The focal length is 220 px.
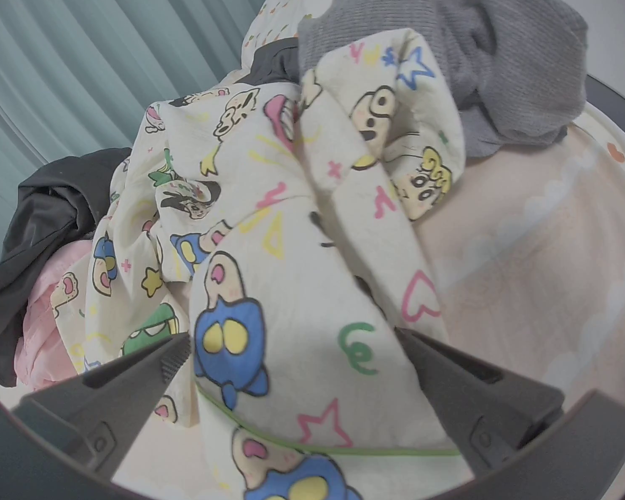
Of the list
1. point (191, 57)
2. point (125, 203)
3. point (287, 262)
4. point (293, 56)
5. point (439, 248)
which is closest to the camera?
point (287, 262)

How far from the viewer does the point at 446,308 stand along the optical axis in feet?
0.313

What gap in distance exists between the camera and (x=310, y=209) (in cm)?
7.9

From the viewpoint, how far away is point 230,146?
0.301 feet

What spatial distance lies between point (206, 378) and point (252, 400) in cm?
2.3

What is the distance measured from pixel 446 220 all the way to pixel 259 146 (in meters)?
0.111

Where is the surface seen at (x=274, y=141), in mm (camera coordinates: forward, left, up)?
(84, 15, 46)

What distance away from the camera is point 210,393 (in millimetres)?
73

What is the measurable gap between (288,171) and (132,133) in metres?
1.382

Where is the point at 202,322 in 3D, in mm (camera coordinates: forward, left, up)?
(84, 46, -32)

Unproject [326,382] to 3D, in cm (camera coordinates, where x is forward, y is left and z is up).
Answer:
(6.7, -0.6, -4.4)

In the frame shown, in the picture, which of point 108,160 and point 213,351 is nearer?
point 213,351

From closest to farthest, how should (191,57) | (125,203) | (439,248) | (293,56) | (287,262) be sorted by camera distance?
1. (287,262)
2. (439,248)
3. (125,203)
4. (293,56)
5. (191,57)

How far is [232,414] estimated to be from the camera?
0.221ft

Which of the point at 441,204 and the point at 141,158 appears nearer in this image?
the point at 441,204

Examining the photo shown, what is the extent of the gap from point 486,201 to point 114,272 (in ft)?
0.807

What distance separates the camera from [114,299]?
106 millimetres

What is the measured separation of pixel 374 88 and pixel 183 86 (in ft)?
4.099

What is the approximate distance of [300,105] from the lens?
0.332 feet

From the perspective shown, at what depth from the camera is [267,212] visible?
80mm

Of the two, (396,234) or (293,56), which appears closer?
(396,234)

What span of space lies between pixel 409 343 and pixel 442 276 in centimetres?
4.3

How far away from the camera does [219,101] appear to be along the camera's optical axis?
0.483 feet
